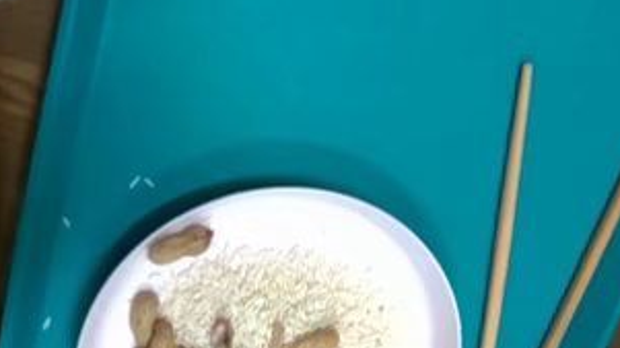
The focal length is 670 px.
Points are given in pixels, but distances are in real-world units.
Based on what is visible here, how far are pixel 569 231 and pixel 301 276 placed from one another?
0.145 meters

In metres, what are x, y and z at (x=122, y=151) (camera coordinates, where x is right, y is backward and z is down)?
(-0.081, -0.285, -0.010)

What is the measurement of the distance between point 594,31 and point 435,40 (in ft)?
0.262

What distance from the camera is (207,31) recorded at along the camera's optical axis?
0.936 ft

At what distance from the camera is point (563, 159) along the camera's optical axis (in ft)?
1.138

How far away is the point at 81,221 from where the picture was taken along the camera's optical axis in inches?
11.28

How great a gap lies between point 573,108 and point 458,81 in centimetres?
6.3

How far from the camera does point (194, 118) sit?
0.291 m

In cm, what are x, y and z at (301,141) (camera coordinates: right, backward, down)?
(-0.5, -30.7, -1.4)

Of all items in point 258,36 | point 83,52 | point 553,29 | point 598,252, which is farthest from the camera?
point 598,252

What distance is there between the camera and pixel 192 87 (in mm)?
288

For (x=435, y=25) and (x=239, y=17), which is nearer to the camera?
(x=239, y=17)

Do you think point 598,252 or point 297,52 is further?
point 598,252

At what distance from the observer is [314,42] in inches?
11.77

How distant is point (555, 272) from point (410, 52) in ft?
0.472

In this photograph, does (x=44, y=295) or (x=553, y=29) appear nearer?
(x=44, y=295)

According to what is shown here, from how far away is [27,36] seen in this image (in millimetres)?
267

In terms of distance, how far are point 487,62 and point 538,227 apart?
0.296ft

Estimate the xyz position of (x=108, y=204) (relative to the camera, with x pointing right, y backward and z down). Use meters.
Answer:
(-0.089, -0.289, 0.014)

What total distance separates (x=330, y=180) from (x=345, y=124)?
0.026m

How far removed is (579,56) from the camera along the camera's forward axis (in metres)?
0.336

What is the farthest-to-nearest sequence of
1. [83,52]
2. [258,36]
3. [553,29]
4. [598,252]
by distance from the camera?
[598,252], [553,29], [258,36], [83,52]

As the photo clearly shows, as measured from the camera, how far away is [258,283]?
1.017 feet
